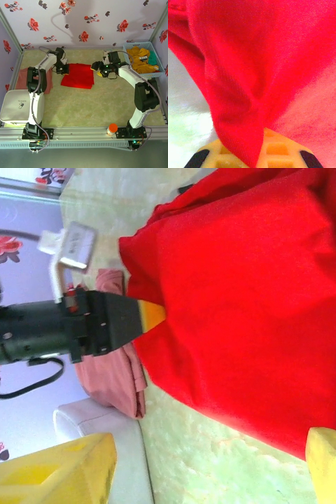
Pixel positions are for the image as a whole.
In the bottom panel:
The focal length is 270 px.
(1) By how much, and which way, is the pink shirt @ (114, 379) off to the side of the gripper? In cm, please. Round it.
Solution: 16 centimetres left, approximately.
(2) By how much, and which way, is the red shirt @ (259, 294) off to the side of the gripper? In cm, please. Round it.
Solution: 4 centimetres right, approximately.
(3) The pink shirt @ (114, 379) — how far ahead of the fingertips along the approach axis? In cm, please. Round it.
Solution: Roughly 34 centimetres ahead of the tips.
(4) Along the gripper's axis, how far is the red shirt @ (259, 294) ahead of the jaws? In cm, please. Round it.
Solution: Looks like 13 centimetres.
